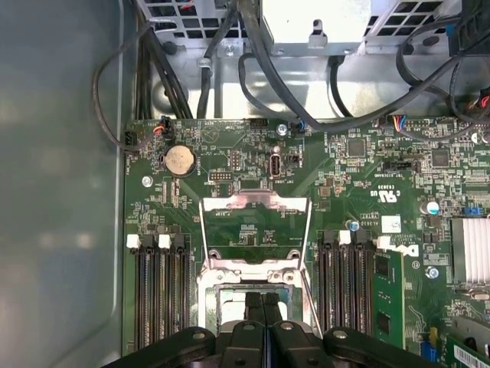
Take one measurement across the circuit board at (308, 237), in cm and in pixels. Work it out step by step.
Actual size ≈ 21.9 cm
Opposite edges: (125, 235), (453, 239)
Size in pixels = √((453 − 125)² + (239 − 235)²) = 328 px
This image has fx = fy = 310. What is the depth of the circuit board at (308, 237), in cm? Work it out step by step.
Distance = focal length × actual size ÷ size in pixels = 310 × 21.9 ÷ 328 = 20.7 cm
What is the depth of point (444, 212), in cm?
20.6
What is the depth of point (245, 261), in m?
0.203
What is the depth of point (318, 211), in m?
0.208
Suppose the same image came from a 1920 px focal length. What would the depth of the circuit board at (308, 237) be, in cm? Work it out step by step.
Distance = focal length × actual size ÷ size in pixels = 1920 × 21.9 ÷ 328 = 128.2 cm
